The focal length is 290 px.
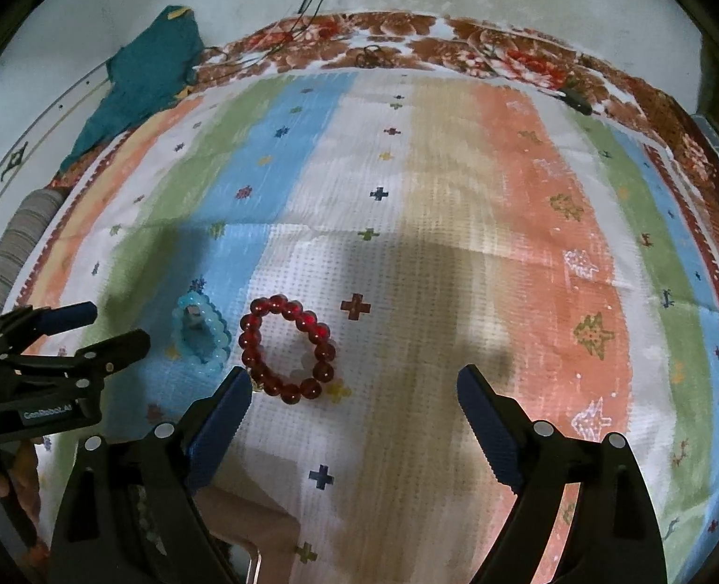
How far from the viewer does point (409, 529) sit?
12.4cm

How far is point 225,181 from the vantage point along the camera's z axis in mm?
285

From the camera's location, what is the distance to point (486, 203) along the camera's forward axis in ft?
0.760

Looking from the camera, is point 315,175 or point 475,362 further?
point 315,175

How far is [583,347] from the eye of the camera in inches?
6.50

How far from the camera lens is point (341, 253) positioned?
21.6 cm

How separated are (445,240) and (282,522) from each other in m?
0.231

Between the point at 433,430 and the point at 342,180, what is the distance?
0.731 ft

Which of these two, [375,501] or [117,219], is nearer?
[375,501]

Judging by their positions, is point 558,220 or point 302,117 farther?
point 302,117

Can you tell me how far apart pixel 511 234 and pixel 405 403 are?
160mm

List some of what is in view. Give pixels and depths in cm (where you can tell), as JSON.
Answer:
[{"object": "striped cloth", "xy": [453, 223], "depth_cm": 22.2}, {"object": "striped cushion", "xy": [17, 242]}]

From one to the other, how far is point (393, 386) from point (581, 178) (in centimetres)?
32.4

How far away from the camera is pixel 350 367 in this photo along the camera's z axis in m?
0.177

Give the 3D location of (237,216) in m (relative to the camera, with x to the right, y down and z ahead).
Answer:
(-0.116, -0.073, 0.253)

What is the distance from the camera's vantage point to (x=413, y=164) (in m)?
0.263

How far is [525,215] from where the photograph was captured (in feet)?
0.733

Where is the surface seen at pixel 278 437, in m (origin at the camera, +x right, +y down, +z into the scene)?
(-0.051, 0.091, 0.159)
